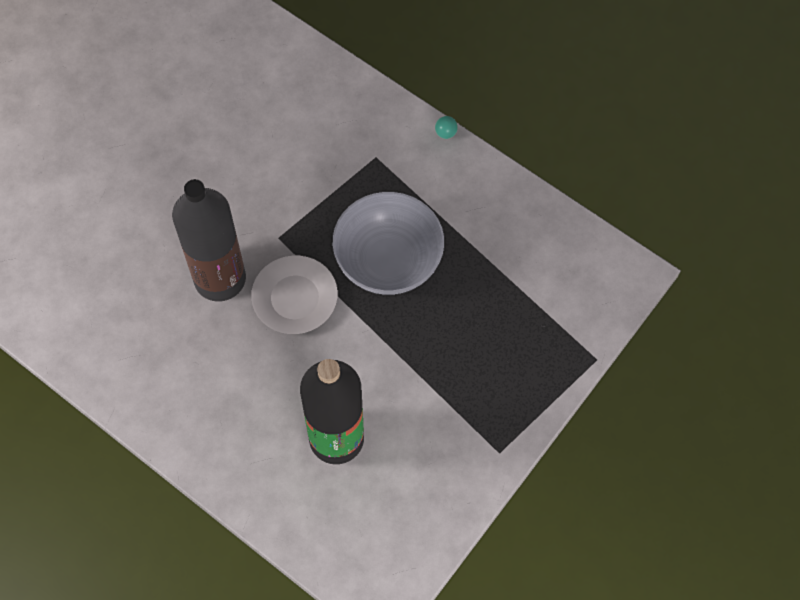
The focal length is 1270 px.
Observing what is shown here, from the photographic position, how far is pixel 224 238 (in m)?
1.930

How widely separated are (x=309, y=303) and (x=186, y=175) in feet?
1.080

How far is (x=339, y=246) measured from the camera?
6.920 feet

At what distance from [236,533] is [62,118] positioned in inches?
32.26

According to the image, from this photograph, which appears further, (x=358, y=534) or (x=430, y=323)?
(x=430, y=323)

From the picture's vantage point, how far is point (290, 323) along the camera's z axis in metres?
2.086

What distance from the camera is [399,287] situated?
6.910 ft

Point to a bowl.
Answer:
[388, 242]

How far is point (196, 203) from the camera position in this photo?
1.856m

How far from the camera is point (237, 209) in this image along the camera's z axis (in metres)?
2.181

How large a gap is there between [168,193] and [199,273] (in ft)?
0.783

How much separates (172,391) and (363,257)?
38.8 cm

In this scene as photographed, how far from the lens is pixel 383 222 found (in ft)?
7.076

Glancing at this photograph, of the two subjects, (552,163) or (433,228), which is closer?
(433,228)

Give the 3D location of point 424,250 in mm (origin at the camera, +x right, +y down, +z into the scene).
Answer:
(41, -83, 2136)

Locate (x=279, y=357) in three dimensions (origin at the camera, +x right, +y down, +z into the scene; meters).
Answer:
(-0.197, 0.094, 2.073)

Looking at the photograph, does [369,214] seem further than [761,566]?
No

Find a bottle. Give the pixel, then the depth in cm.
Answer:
[209, 242], 191.3 cm

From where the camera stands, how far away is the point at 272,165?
7.273 feet
